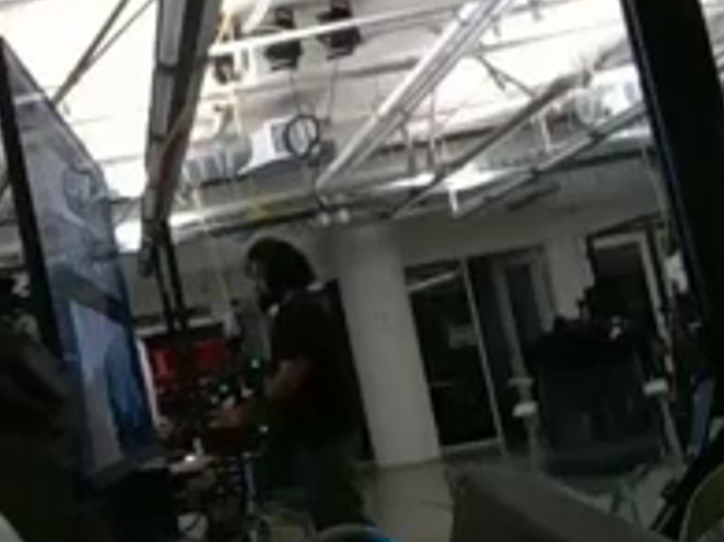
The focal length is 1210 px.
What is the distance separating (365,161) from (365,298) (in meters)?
0.635

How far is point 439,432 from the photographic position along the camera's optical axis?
544.5cm

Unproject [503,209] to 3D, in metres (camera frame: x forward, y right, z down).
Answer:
(5.706, 0.583, -0.270)

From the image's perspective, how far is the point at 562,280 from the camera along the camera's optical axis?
566.4 centimetres

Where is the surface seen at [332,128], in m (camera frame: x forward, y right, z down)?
(5.614, -0.159, -0.646)

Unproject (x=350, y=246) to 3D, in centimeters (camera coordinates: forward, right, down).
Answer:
(556.7, -7.5, -10.7)

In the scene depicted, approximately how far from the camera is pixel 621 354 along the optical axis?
219.89 inches

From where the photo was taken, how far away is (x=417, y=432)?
17.819 feet

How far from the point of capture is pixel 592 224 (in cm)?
573.7

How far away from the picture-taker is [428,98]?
224.11 inches

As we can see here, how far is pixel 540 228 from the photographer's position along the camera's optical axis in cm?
571.3

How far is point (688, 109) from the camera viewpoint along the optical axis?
2.544ft

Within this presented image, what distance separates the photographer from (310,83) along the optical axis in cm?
557.4
